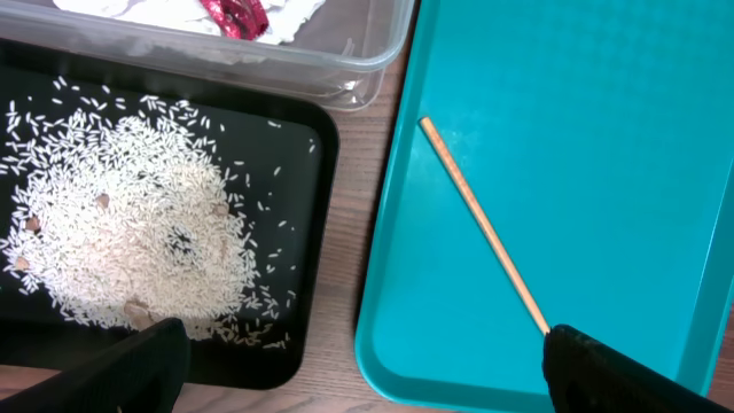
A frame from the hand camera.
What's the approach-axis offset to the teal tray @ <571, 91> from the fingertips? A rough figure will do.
23 cm

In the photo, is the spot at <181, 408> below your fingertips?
yes

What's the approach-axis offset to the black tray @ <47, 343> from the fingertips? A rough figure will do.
11 cm

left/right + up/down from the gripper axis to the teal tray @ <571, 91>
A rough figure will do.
16 cm right; 3 cm up

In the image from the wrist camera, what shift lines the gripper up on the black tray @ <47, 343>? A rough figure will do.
22 cm left; 12 cm down

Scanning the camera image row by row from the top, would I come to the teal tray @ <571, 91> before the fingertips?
yes

